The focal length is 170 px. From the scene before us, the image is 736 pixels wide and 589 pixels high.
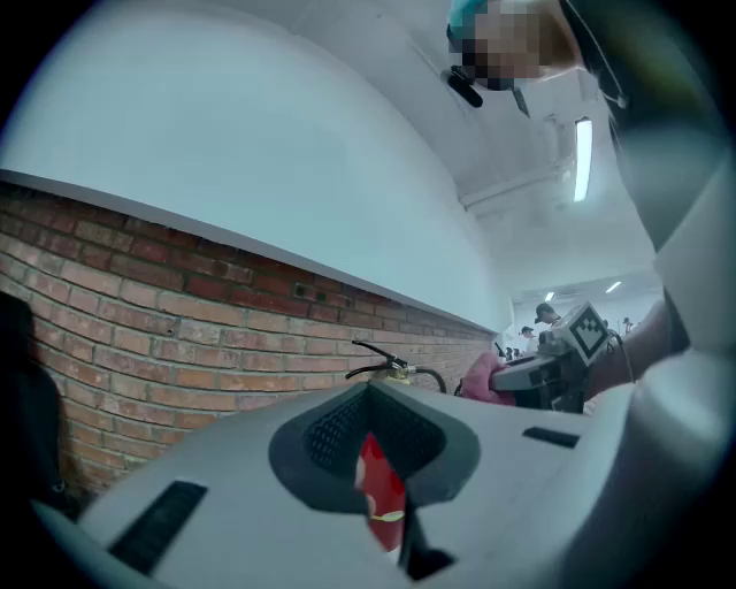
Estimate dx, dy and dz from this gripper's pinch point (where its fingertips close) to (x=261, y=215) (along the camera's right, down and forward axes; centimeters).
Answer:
(-25.3, -23.8, 23.8)

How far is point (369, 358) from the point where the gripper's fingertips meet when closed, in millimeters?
630

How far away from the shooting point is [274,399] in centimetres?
42.9

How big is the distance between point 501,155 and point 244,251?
97.18 inches

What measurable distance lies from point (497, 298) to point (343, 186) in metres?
2.956

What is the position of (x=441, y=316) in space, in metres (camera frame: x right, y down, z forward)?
(0.543, 0.163, 1.217)

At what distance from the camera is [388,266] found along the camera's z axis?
63.4 centimetres

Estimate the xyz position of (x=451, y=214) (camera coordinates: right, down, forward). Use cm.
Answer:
(72.4, -69.3, 133.5)

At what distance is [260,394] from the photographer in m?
0.409

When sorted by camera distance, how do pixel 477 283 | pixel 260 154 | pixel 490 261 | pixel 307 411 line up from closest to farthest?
pixel 307 411
pixel 260 154
pixel 477 283
pixel 490 261

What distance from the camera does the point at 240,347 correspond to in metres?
0.400

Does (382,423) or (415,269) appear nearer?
(382,423)

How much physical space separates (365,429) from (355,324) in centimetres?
58.4

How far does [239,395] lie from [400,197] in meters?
0.996

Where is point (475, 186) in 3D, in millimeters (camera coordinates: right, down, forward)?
(1345, -1344, 1754)

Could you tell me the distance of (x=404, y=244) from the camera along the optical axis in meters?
0.730

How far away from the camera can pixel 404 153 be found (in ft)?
3.040

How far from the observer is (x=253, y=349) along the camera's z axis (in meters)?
0.422

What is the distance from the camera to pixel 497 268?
3061 millimetres

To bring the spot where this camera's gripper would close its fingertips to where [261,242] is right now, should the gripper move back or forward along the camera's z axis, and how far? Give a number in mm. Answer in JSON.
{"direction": "forward", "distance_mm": 241}

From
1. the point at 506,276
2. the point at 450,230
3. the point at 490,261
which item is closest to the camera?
the point at 450,230

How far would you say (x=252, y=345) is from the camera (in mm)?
422

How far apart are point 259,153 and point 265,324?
1.557ft

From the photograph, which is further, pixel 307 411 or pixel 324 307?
pixel 324 307

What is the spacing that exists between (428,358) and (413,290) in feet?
1.817

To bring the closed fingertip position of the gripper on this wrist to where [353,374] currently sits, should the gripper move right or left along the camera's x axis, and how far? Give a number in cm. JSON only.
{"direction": "left", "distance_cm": 3.2}

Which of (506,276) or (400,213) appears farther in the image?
(506,276)
